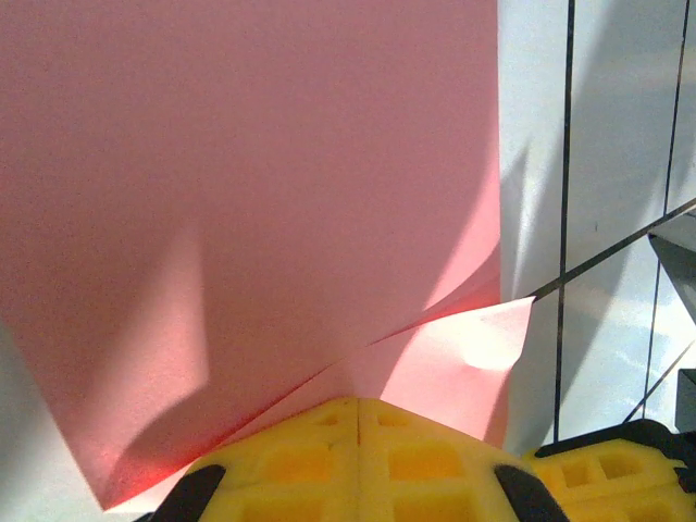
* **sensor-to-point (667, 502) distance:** 4.2 inches
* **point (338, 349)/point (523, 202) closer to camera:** point (338, 349)
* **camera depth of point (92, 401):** 2.5 inches
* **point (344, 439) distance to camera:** 2.8 inches
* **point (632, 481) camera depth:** 4.6 inches
